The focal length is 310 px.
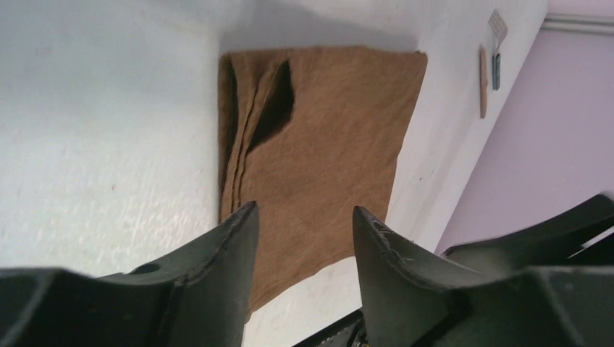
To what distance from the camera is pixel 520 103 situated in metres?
0.776

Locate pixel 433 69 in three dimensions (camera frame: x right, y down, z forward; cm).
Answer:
(15.6, -13.1, 38.6)

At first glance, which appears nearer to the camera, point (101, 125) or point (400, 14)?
point (101, 125)

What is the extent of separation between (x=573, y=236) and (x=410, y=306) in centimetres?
23.1

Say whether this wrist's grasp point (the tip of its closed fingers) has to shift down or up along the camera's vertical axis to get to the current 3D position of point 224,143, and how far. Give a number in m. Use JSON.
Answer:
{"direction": "up", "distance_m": 0.038}

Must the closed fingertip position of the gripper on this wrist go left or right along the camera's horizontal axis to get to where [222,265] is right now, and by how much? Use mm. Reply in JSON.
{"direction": "left", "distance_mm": 22}

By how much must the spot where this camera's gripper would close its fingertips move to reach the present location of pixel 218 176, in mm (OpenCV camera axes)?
(-58, -17, 56)

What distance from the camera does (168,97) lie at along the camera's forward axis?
0.161m

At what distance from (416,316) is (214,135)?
162 mm

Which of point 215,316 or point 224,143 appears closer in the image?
point 215,316

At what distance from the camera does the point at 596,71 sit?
2.277ft

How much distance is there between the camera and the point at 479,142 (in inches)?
28.56

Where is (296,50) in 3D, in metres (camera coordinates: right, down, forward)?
(-0.008, -0.081, 0.203)

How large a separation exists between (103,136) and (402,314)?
0.150 m

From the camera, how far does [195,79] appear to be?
169 millimetres

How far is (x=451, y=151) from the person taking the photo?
1.912 feet

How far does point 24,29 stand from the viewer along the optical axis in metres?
0.114

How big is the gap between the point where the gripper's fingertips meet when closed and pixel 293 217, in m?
0.130

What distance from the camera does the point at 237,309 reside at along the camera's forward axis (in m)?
0.101

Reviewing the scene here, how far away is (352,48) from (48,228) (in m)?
0.219

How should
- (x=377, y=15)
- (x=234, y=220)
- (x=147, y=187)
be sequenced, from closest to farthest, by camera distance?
1. (x=234, y=220)
2. (x=147, y=187)
3. (x=377, y=15)

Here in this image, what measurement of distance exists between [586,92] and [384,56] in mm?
715

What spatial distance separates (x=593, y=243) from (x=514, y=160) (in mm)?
631

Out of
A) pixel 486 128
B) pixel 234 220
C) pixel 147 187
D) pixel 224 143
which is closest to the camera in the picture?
pixel 234 220

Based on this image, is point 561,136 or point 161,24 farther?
point 561,136

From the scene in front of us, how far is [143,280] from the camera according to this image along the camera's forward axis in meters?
0.060

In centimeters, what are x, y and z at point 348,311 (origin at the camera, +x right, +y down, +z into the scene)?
(6.6, 22.5, 51.3)
